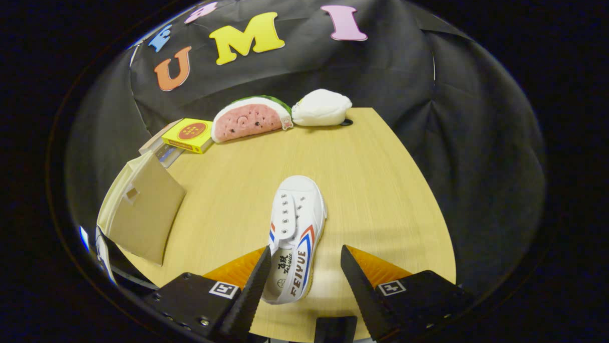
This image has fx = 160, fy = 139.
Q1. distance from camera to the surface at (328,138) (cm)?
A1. approximately 44.9 cm

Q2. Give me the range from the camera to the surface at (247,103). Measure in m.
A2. approximately 0.470 m

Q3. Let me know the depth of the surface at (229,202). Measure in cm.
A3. approximately 32.2 cm

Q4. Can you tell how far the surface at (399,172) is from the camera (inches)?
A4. approximately 11.5 in

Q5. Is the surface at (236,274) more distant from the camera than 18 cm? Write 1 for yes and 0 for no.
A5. 0

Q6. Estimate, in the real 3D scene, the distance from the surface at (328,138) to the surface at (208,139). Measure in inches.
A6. approximately 17.7 in

